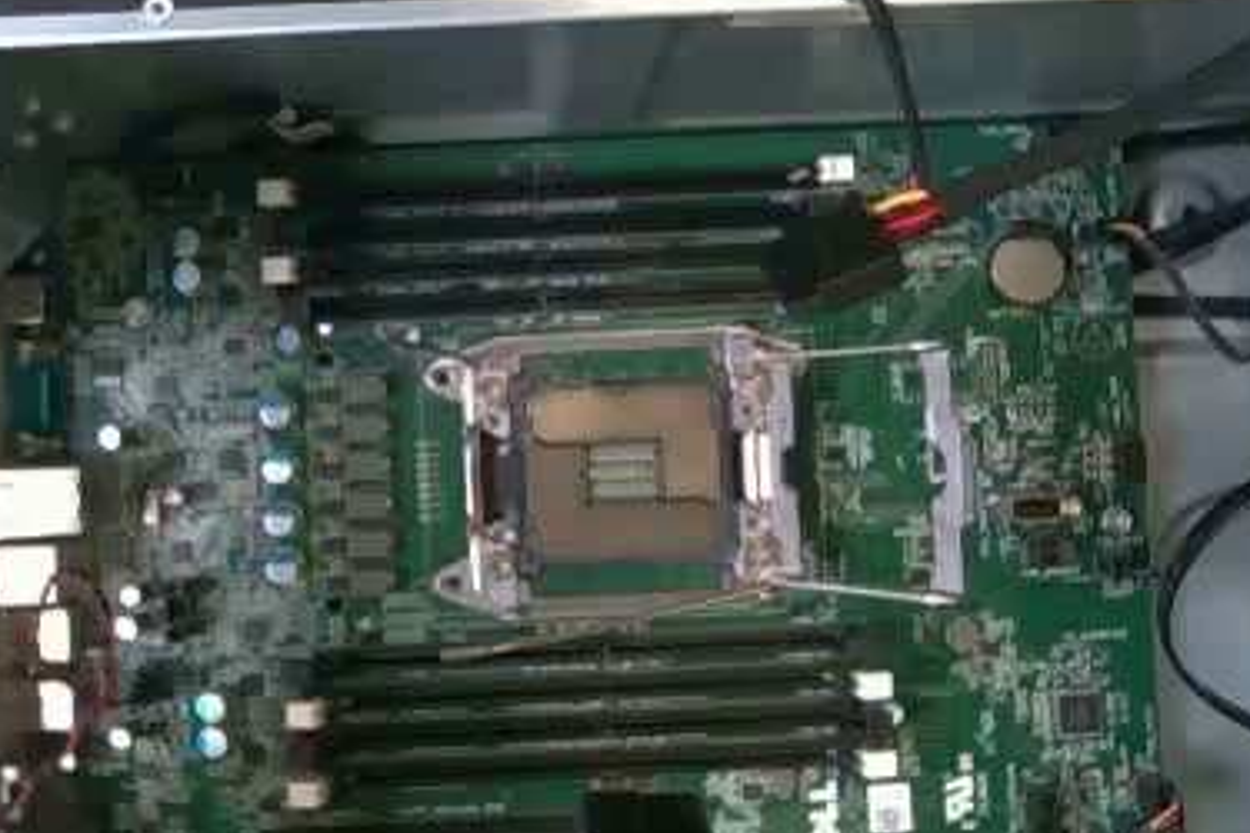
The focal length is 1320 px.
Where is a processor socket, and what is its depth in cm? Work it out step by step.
Position in the image: (631, 491)
Endpoints: (466, 481), (786, 467)
Apparent size = √((786 − 466)² + (481 − 467)²) = 320 px
Actual size ≈ 8.7 cm
Distance from the camera = focal length × actual size ÷ apparent size = 1320 × 8.7 ÷ 320 = 35.9 cm
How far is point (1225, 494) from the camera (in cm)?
36.8
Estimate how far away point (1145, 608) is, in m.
0.362
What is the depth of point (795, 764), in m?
0.357
